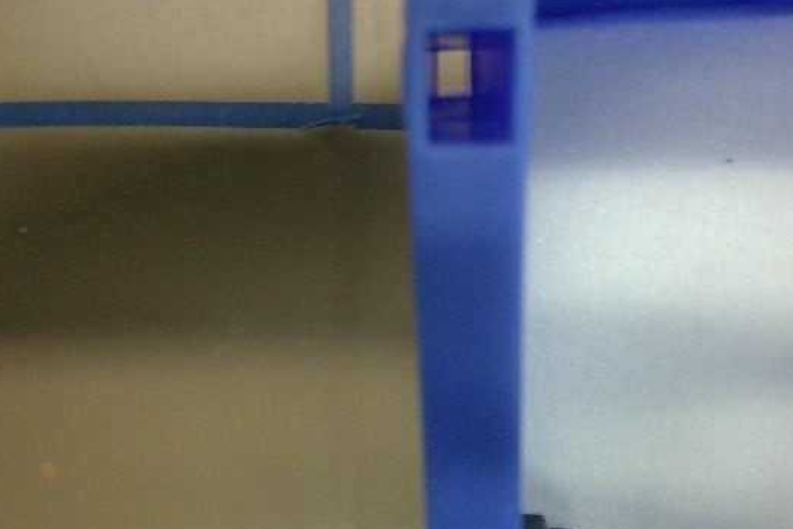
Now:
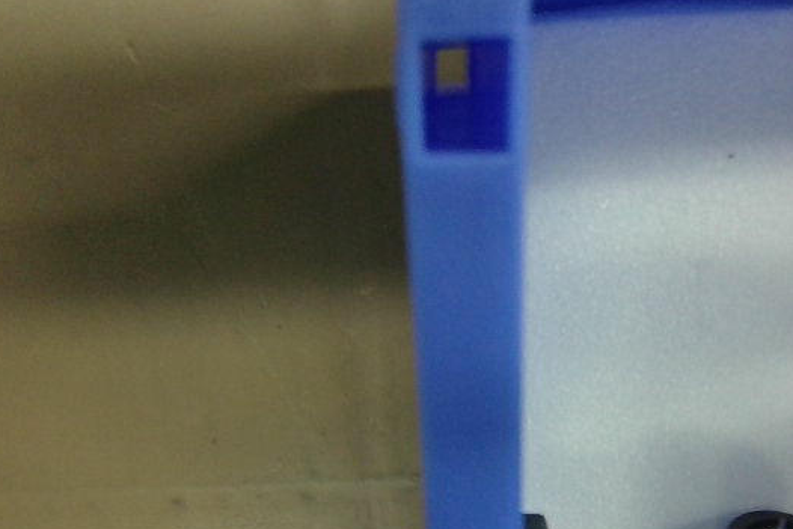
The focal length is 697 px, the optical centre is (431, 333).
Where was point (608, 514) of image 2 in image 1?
out of view
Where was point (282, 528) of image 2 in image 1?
out of view
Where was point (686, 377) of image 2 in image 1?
out of view
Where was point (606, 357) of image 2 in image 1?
out of view
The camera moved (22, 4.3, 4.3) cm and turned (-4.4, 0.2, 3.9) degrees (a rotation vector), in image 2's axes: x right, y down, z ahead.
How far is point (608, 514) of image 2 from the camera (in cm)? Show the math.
In image 1: out of view, so can't triangulate
Depth ≈ 31.2 cm
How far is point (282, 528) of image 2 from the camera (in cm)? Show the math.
In image 1: out of view, so can't triangulate
Depth ≈ 32.1 cm
